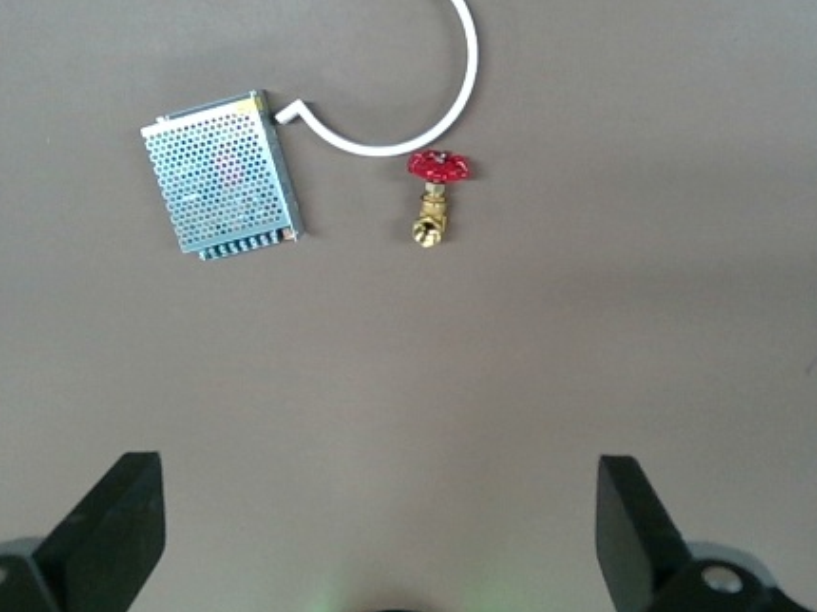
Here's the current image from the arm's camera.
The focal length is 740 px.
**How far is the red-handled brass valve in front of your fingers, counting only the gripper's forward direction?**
0.437 meters

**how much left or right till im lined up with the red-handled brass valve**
right 0.016 meters

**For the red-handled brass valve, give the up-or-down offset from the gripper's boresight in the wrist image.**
up 0.065 meters

